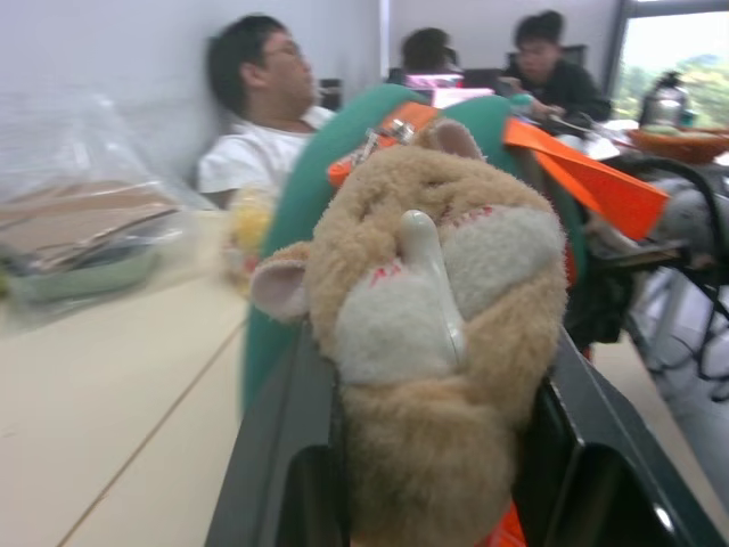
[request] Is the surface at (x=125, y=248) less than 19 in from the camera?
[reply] no
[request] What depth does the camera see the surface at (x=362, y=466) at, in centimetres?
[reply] 6.4 cm or so.
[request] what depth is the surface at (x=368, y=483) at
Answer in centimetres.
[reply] 6.4 cm from the camera.
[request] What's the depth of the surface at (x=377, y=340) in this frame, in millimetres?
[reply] The depth is 66 mm.
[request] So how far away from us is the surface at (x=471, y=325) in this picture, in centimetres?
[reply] 6.8 cm.
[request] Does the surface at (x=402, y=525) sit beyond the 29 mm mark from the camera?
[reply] yes
